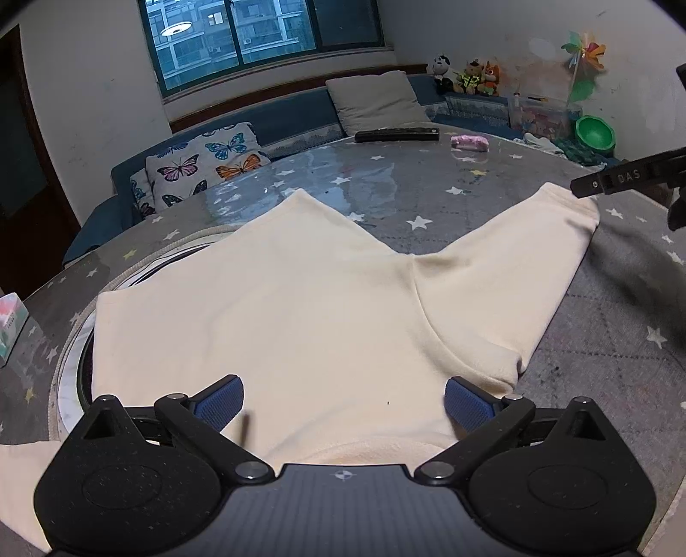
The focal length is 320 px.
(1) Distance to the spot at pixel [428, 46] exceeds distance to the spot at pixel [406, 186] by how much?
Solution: 158.5 centimetres
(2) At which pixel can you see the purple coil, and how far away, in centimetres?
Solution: purple coil not visible
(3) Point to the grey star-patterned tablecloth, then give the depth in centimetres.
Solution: [450, 200], 32.7 centimetres
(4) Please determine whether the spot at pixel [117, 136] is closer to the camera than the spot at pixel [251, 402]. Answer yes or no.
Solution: no
